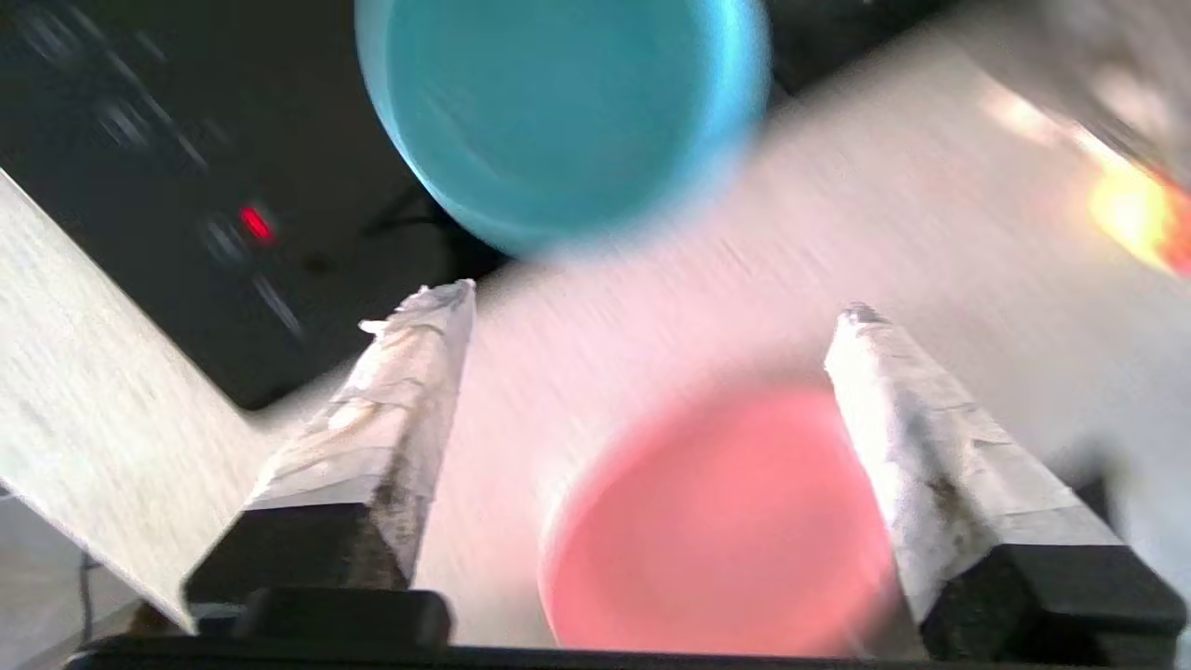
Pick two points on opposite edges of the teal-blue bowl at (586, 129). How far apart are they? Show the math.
True size ~ 15.4 cm
Endpoints: (384, 129), (756, 129)
Size in pixels = 756 - 384 = 372 px
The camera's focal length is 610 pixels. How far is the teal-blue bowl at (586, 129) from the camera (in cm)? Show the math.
Depth = focal length * true size / size in pixels = 610 * 15.4 / 372 = 25.3 cm
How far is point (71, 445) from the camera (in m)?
0.255
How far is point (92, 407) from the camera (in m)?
0.252
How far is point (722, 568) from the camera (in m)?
0.356
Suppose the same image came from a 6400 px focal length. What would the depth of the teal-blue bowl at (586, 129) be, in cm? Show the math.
Depth = focal length * true size / size in pixels = 6400 * 15.4 / 372 = 264.9 cm
